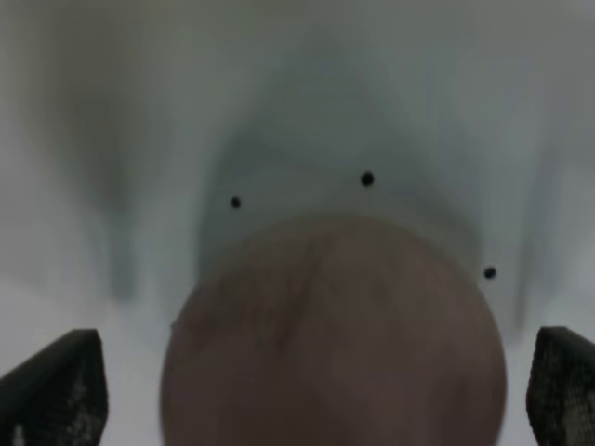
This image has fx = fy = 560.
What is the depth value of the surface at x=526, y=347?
The surface at x=526, y=347 sits about 0.152 meters away.
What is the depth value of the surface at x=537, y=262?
The surface at x=537, y=262 sits about 0.146 meters away.
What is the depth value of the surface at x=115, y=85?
The surface at x=115, y=85 sits about 0.140 meters away.
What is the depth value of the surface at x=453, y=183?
The surface at x=453, y=183 sits about 0.142 meters away.
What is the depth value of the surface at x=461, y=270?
The surface at x=461, y=270 sits about 0.142 meters away.
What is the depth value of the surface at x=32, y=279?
The surface at x=32, y=279 sits about 0.154 meters away.
